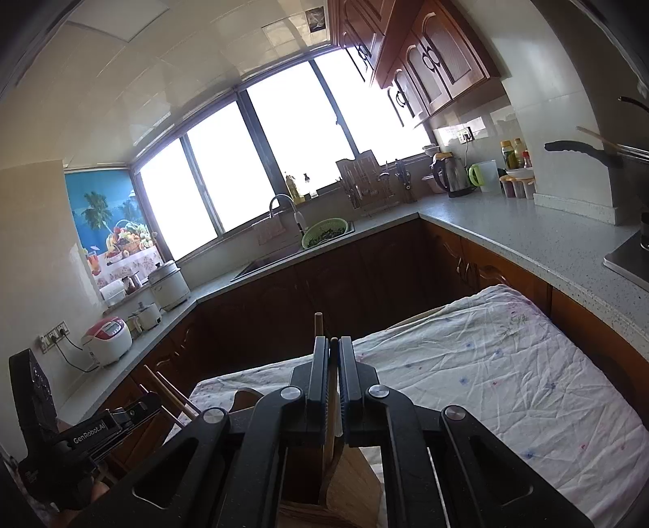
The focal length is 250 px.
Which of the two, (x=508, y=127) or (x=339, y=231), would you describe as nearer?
(x=508, y=127)

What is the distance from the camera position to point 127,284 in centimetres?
143.3

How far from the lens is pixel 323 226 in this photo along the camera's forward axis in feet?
5.261

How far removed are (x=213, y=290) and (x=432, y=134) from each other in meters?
1.987

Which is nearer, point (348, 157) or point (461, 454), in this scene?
point (461, 454)

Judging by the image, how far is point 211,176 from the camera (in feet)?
6.249

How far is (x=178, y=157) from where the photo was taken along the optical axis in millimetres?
1823

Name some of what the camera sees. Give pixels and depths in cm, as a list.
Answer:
- L-shaped counter (527, 228): 50.6 cm

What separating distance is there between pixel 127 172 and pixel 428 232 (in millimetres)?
2706

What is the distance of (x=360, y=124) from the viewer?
5.587 ft

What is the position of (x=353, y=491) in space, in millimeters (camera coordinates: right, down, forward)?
(19, 169, 145)

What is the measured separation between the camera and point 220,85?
58.33 inches

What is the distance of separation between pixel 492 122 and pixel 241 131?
1.859 metres

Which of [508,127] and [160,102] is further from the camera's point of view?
[160,102]

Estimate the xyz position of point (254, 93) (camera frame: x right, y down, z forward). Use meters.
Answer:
(-0.644, -1.583, 1.633)

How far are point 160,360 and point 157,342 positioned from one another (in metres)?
0.093

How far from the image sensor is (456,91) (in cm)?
68.5

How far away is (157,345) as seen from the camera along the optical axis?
3.362 feet
